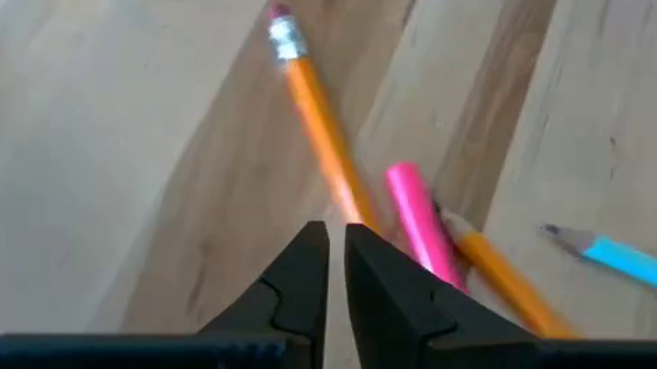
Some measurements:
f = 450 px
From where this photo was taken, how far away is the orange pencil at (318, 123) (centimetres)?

13.4 cm.

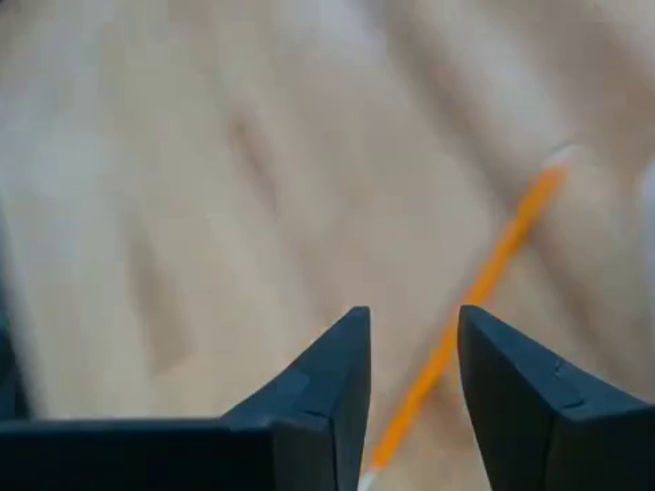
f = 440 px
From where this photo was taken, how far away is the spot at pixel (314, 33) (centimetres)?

25.1 cm.

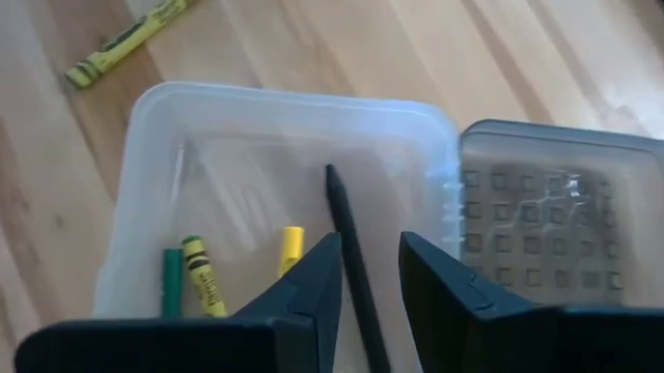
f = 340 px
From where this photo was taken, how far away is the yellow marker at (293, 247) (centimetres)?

15.7 cm.

